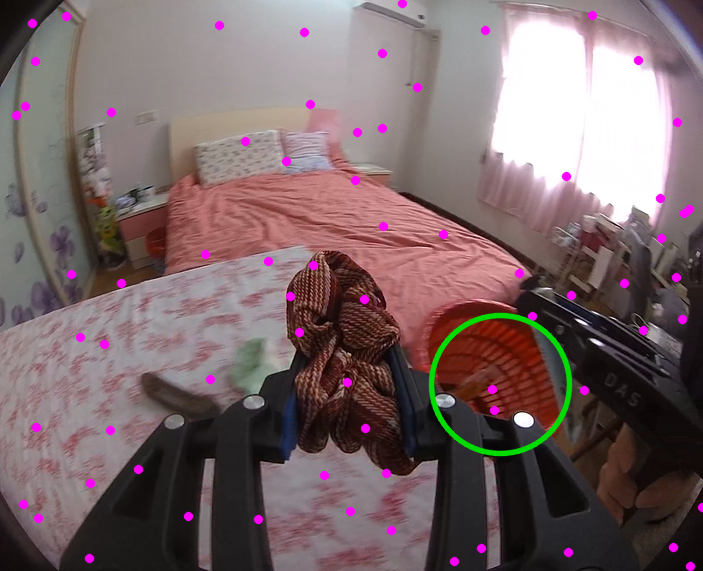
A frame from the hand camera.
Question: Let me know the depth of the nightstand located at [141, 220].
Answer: 4.6 feet

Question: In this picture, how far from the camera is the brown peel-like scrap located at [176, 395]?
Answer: 0.7 feet

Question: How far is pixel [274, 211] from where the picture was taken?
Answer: 4.4 feet

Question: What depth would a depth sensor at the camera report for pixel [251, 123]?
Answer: 5.7 feet

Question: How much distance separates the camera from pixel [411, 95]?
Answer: 7.8 feet

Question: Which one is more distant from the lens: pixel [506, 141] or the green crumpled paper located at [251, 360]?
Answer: pixel [506, 141]

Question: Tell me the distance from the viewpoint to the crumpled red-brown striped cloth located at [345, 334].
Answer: 0.3 feet

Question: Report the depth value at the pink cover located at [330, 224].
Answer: 4.1 feet

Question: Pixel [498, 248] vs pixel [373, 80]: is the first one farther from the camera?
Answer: no

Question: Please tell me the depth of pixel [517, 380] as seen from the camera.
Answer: 1.4 feet

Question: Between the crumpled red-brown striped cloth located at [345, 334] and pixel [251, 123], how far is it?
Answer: 7.3 feet

